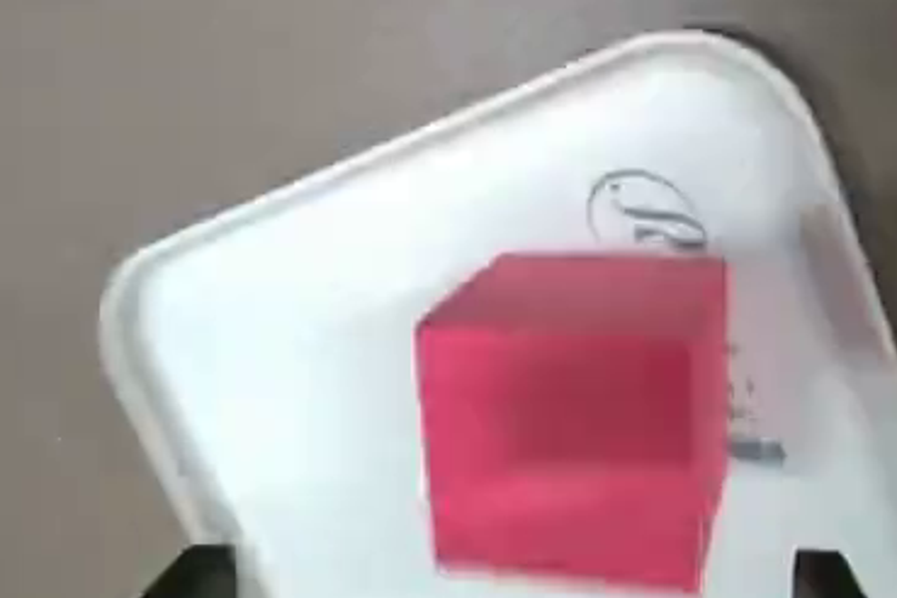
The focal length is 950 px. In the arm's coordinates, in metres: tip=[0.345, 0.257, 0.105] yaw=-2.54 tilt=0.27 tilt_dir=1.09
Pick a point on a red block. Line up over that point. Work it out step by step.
Red block: at (574, 370)
Going straight down, the gripper lands at: (589, 437)
Error right in the image ≈ -0.003 m
Error up in the image ≈ 0.015 m
Image right, in the arm's axes = (cos(yaw), sin(yaw)) = (cos(-2.54), sin(-2.54)) = (-0.824, -0.566)
Image up, in the arm's axes = (-sin(yaw), cos(yaw)) = (0.566, -0.824)
Move = error right × image right + error up × image up = -0.003 × (-0.824, -0.566) + 0.015 × (0.566, -0.824) = (0.011, -0.011) m
Goal = tip + move = (0.345, 0.257) + (0.011, -0.011) = (0.356, 0.246) m
Length of the move = √(0.011² + (-0.011)²) = 0.016 m
Lined up before the move (within 0.02 m)? 0.016 < 0.02, so yes
